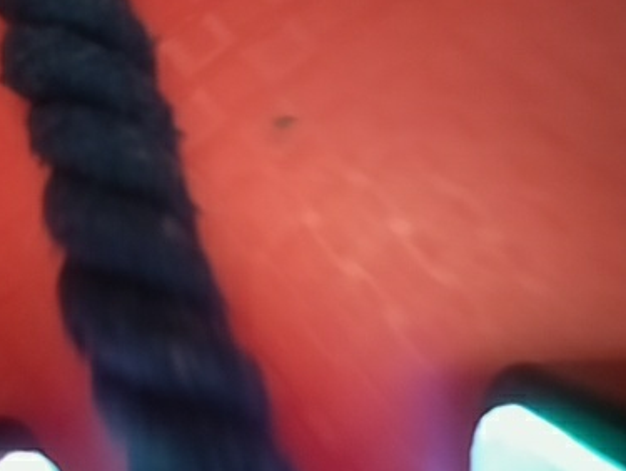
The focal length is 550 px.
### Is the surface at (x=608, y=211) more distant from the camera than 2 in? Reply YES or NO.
YES

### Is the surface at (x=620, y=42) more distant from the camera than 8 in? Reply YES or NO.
NO

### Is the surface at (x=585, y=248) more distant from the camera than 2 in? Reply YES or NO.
YES

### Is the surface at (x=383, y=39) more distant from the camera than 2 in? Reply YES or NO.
YES

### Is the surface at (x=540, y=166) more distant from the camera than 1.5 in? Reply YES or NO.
YES

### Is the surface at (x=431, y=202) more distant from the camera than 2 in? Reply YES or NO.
YES

